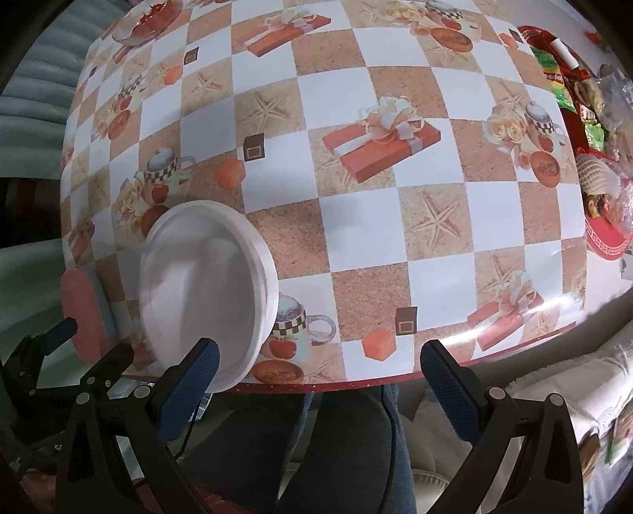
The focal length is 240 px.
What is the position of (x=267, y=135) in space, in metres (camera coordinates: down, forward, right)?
(-0.116, 0.189, -0.047)

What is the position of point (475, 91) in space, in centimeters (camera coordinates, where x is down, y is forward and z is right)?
(-17.5, 15.8, 15.6)

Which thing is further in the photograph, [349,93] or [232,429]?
[232,429]

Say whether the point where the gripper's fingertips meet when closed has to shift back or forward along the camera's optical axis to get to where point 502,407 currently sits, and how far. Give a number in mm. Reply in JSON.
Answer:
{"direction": "back", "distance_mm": 78}

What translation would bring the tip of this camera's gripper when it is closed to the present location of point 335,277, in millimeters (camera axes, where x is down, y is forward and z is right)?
(-27, 74, 12)

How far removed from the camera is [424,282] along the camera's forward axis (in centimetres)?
19.4

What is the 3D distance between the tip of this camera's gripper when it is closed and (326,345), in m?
0.090

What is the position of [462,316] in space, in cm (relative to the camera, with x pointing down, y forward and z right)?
(4.6, 19.3, 13.1)

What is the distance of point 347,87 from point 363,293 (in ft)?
0.610

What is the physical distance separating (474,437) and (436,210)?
17.5cm

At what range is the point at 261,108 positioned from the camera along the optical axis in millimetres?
185

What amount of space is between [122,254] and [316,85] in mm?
288

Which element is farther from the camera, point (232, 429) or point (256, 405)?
point (256, 405)

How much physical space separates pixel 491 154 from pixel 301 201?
0.612 feet

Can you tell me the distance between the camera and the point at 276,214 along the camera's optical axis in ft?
0.657

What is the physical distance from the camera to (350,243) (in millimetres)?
197

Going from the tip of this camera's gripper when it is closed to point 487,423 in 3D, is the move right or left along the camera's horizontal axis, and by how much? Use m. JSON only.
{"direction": "right", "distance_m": 0.048}

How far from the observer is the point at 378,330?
20.5 centimetres

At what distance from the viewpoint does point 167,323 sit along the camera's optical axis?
0.177 meters

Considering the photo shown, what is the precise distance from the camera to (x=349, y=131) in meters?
0.182

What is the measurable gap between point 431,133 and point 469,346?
0.664 feet

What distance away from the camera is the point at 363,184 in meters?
0.189

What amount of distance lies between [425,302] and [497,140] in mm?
175

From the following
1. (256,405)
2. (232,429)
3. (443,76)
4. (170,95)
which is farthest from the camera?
(256,405)

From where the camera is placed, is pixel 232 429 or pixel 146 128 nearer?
pixel 146 128

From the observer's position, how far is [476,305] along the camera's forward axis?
0.190m

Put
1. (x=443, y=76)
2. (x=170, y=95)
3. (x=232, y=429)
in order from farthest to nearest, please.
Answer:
(x=232, y=429) → (x=170, y=95) → (x=443, y=76)
